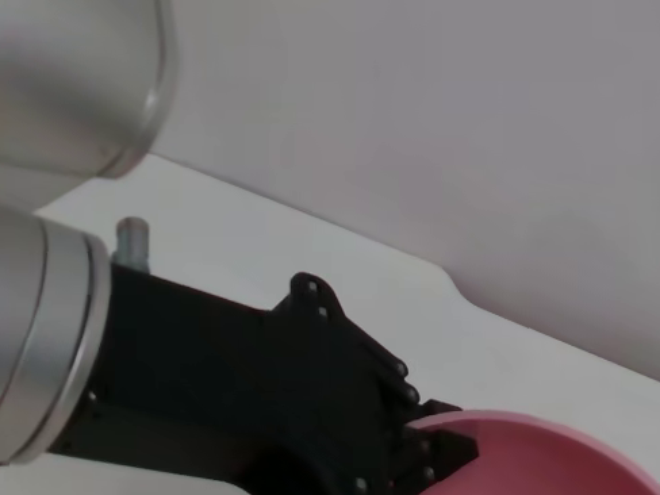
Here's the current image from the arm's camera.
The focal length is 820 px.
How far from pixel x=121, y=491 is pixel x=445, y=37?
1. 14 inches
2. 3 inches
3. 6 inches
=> 1
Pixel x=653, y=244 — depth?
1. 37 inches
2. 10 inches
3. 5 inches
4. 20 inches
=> 4
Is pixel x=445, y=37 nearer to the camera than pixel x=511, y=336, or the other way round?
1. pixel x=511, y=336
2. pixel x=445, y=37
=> 2
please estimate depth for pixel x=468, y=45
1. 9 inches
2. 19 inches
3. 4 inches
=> 2
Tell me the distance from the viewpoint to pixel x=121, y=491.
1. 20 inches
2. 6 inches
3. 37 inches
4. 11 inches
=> 1
